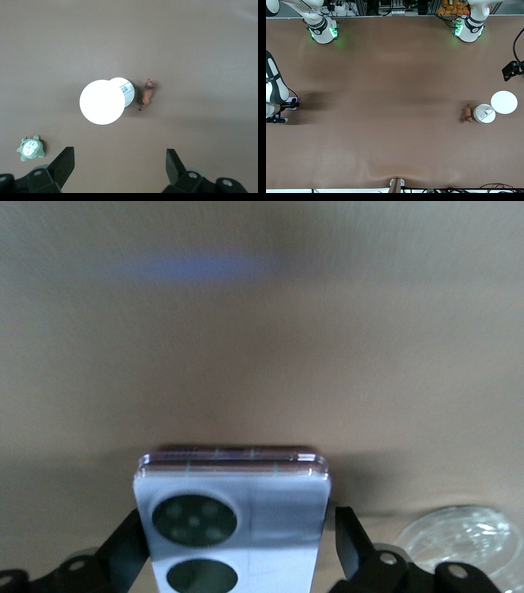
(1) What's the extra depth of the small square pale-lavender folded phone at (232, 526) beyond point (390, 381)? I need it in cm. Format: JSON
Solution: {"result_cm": 2.0}
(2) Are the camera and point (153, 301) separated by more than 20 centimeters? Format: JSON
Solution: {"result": false}
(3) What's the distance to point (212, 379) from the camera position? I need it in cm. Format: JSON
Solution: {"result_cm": 10.6}
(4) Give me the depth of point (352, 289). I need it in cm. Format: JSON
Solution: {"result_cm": 9.3}
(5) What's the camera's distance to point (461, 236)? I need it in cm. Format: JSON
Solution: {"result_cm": 8.7}
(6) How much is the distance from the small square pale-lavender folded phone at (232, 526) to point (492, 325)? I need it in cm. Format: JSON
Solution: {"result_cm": 11.8}
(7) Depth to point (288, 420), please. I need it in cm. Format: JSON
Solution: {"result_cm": 11.5}
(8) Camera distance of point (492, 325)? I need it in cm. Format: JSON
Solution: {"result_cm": 10.0}
